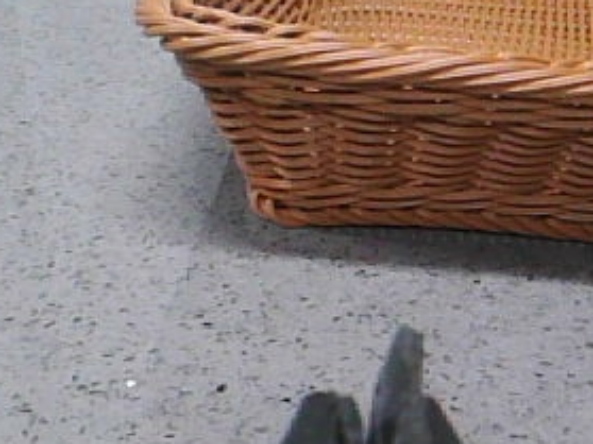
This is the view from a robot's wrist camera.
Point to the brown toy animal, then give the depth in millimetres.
can't see any brown toy animal
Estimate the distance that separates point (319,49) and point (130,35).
237 mm
